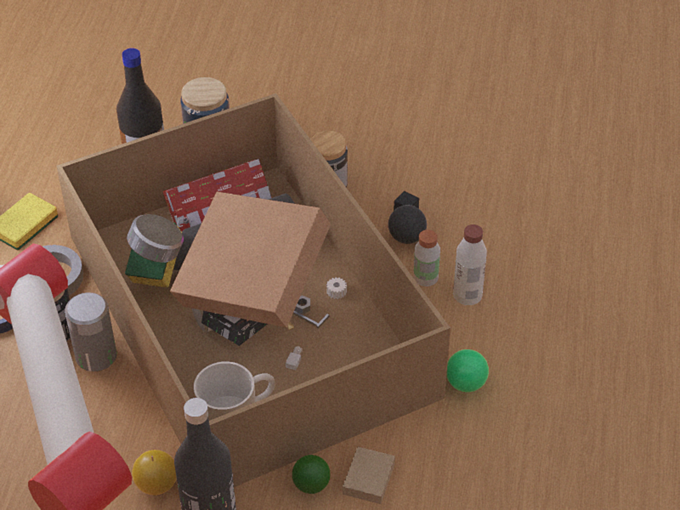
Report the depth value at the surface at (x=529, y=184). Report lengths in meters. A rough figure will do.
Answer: The camera is 2.5m from the surface at (x=529, y=184).
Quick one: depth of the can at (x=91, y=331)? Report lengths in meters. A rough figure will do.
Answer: Roughly 2.2m from the viewpoint.
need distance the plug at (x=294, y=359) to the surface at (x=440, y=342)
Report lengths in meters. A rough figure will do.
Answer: Looks like 0.3m.
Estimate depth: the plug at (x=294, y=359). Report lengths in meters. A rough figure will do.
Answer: The camera is 2.2m from the plug at (x=294, y=359).
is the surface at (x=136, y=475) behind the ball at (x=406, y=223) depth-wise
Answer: No
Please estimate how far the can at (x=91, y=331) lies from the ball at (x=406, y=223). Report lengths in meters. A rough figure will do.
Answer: I get 0.6m.
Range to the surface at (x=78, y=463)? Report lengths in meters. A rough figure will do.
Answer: About 1.6m.
